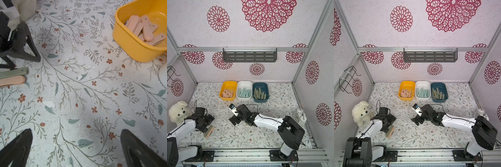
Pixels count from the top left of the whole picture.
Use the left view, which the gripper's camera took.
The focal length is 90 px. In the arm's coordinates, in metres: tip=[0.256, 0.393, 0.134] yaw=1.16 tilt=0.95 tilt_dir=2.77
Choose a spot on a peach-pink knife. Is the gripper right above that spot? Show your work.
Peach-pink knife: at (4, 84)
Where the gripper would land: (79, 135)
Gap right in the image ≈ -0.192 m
Gap up in the image ≈ 0.106 m
Image right, in the arm's axes = (cos(yaw), sin(yaw)) = (cos(1.16), sin(1.16)) = (0.399, 0.917)
Image up, in the arm's axes = (-sin(yaw), cos(yaw)) = (-0.917, 0.399)
Move = gap right × image right + gap up × image up = -0.192 × (0.399, 0.917) + 0.106 × (-0.917, 0.399) = (-0.174, -0.134) m
Goal = tip + move = (0.256, 0.393) + (-0.174, -0.134) = (0.082, 0.259) m
Distance to move = √((-0.174)² + (-0.134)²) = 0.220 m
Lined up (within 0.02 m)? 0.220 ≥ 0.02, so no
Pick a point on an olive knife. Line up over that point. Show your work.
Olive knife: at (8, 73)
Where the gripper would land: (79, 135)
Gap right in the image ≈ -0.190 m
Gap up in the image ≈ 0.132 m
Image right, in the arm's axes = (cos(yaw), sin(yaw)) = (cos(1.16), sin(1.16)) = (0.399, 0.917)
Image up, in the arm's axes = (-sin(yaw), cos(yaw)) = (-0.917, 0.399)
Move = gap right × image right + gap up × image up = -0.190 × (0.399, 0.917) + 0.132 × (-0.917, 0.399) = (-0.197, -0.122) m
Goal = tip + move = (0.256, 0.393) + (-0.197, -0.122) = (0.059, 0.271) m
Distance to move = √((-0.197)² + (-0.122)²) = 0.232 m
Lined up to begin with (within 0.02 m)? 0.232 ≥ 0.02, so no
